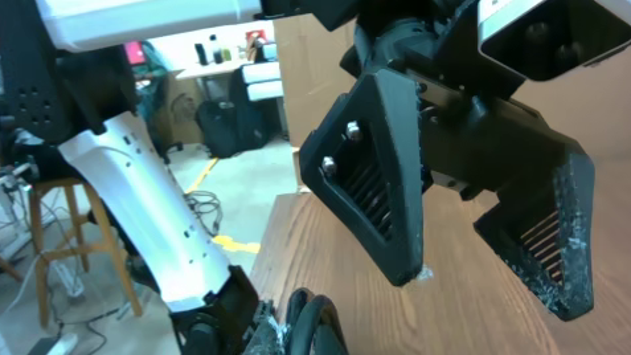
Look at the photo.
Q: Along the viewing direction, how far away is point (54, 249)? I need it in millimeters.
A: 2075mm
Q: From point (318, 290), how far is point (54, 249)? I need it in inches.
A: 75.4in
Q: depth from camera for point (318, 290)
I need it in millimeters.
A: 673mm
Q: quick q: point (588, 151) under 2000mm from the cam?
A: yes
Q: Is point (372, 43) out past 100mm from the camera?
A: yes
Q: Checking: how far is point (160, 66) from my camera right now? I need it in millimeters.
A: 3849mm
